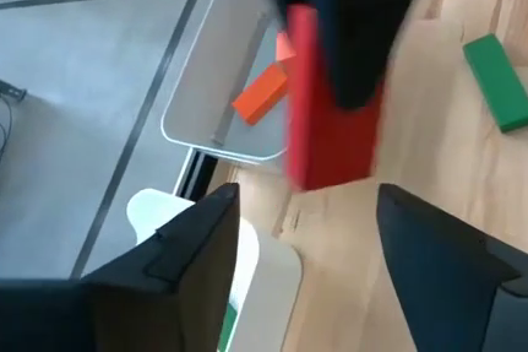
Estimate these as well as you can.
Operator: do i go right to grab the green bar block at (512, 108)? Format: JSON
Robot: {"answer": true}
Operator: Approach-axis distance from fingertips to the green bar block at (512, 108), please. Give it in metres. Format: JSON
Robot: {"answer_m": 0.165}
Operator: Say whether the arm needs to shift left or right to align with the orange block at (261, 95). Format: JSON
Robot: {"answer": "left"}
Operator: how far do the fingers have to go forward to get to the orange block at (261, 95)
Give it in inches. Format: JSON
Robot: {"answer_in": 10.9}
